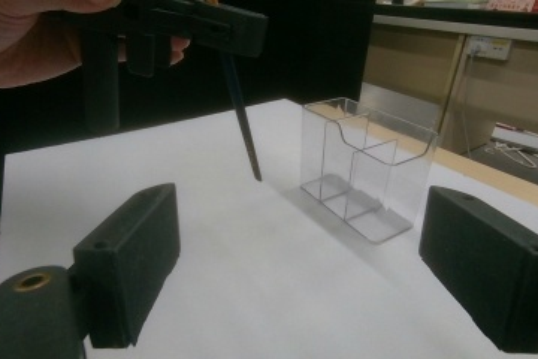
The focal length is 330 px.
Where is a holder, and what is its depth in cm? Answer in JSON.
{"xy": [368, 150], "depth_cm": 30.2}
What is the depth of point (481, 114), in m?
1.56
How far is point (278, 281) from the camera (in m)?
0.27
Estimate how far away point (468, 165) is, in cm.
48.9
